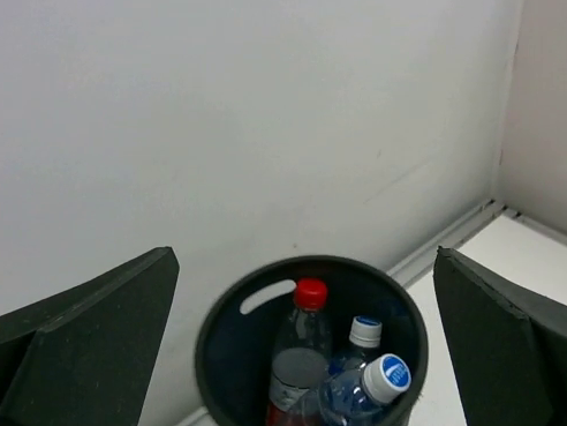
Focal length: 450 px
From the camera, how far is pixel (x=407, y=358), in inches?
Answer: 15.2
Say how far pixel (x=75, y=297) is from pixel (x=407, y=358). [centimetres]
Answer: 33.8
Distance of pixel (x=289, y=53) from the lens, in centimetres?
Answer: 48.7
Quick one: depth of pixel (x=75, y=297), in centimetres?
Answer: 10.5
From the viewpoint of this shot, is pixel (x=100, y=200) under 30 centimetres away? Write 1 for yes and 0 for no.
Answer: 0
